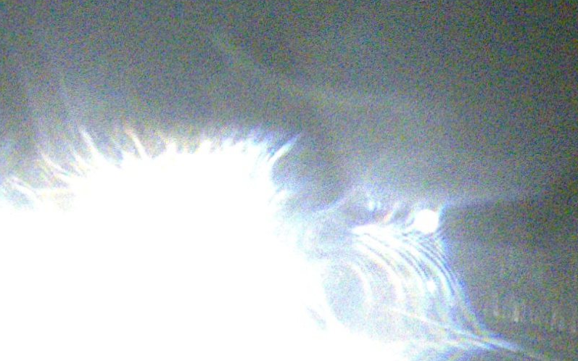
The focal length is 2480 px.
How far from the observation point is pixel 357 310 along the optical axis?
67.2m

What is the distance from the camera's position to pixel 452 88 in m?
67.1

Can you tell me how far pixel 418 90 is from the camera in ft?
220

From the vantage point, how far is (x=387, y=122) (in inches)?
2651

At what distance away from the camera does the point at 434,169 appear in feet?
221

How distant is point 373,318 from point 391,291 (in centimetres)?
87

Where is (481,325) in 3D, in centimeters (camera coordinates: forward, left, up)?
(6697, -519, -390)

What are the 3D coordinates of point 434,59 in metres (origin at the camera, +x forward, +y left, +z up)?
(67.08, -3.93, 3.23)

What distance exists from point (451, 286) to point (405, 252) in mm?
4264

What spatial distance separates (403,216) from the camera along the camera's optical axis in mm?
67161

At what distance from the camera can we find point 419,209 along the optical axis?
220ft

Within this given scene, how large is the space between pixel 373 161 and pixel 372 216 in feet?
4.86

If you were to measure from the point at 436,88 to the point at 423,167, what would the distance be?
2123 mm

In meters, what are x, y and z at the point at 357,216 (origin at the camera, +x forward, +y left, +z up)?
(67.20, -1.84, -0.97)

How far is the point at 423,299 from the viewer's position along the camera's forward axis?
220 ft

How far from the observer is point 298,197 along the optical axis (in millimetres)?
67259
